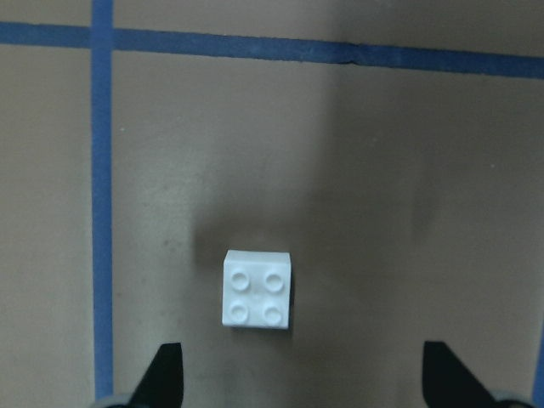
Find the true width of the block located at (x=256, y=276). 3.2 centimetres.
